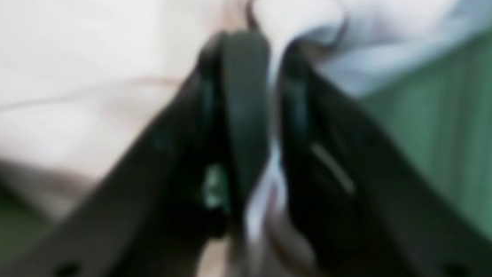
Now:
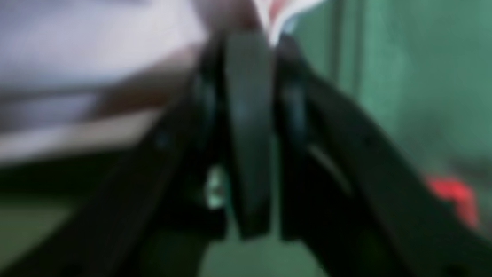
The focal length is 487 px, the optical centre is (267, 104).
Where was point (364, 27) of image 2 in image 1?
[465, 165]
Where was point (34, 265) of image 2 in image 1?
on the gripper
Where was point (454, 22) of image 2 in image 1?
out of view
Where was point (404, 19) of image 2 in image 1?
out of view
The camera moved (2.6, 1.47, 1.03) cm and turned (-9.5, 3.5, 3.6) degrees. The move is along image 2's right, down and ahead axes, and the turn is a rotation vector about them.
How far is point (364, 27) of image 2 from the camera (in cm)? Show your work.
Match in image 1: (465, 165)
Lens distortion: small
Without the rotation = (465, 165) rotated by (9.5, -3.5, -3.6) degrees = (431, 72)
Parallax in x = 431 − 364 = 67 px
Pixels from centre = 431 − 267 = 164 px
Depth = (focal length × move right − pixels from centre × move ahead) / parallax = (487 × 2.6 − 164 × 1.03) / 67 = (1266.2 − 168.92) / 67 = 1097.28 / 67 = 16.4 cm
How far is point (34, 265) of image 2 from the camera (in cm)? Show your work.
Match in image 1: it moves with the camera, so can't triangulate
Depth ≈ 6.1 cm
